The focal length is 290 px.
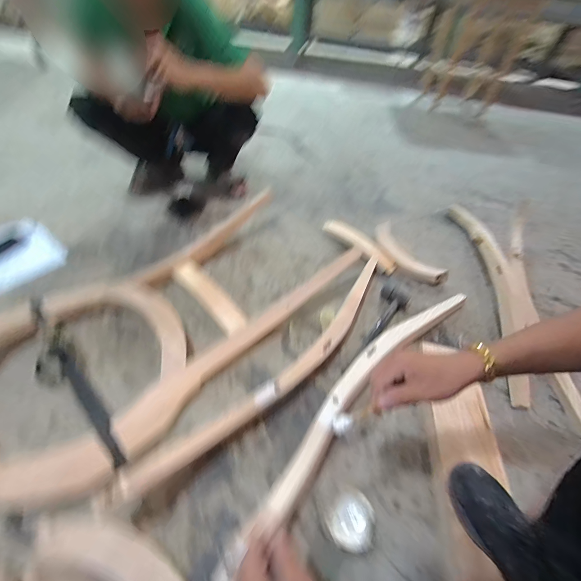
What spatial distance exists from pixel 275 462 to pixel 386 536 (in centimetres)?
23.2

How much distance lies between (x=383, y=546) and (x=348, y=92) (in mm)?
2470

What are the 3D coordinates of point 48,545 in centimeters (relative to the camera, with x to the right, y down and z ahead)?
(-35.9, 37.8, 43.1)

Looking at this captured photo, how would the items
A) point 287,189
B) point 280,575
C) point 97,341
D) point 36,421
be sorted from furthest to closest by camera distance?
point 287,189 > point 97,341 > point 36,421 > point 280,575

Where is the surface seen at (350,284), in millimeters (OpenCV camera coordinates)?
(187, -18, 913)

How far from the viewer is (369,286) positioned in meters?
0.932

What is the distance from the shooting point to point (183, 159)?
1.211 m

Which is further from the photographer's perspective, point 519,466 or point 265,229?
point 265,229

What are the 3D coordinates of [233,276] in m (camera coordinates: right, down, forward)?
(-0.176, -0.042, 0.890)

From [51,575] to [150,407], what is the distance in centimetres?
24.7

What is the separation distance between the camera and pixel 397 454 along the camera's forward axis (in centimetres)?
60.3

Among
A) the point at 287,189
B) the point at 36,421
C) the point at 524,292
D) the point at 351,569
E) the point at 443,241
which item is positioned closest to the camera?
the point at 351,569

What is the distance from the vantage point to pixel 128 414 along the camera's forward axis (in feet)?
1.804

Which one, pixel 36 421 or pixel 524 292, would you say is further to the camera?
pixel 524 292

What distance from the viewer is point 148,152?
1.114m

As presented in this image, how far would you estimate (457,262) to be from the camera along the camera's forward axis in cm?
101.8

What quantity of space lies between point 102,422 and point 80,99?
0.929 meters

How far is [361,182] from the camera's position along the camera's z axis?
1300 mm

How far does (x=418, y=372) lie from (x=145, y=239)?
97.2 cm

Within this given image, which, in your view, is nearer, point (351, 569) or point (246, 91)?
point (351, 569)

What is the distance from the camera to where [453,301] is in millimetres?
863

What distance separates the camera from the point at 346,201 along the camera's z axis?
127.7 centimetres

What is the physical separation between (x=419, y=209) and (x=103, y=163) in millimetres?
1434
